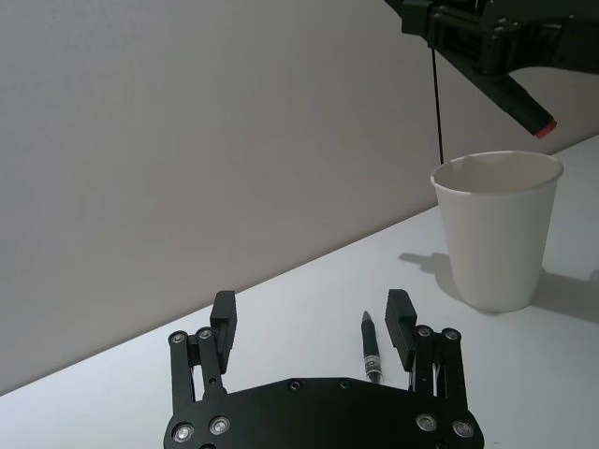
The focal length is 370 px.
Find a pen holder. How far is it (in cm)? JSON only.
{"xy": [496, 235], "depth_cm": 27.0}
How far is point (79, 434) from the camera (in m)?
0.29
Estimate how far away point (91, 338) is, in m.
0.38
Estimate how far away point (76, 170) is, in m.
0.32
